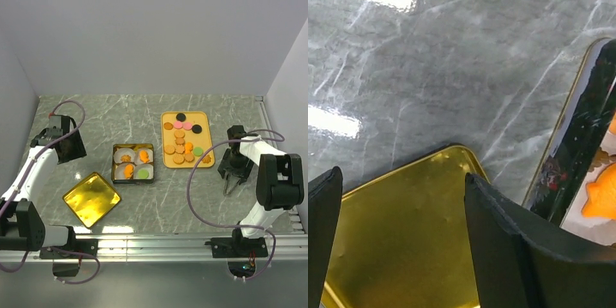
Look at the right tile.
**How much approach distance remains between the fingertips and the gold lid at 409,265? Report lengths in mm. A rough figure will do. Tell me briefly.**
The gold lid at 409,265: 24mm.

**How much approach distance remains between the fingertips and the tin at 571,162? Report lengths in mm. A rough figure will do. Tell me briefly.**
The tin at 571,162: 60mm.

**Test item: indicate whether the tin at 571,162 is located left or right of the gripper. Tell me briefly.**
Right, that's it.

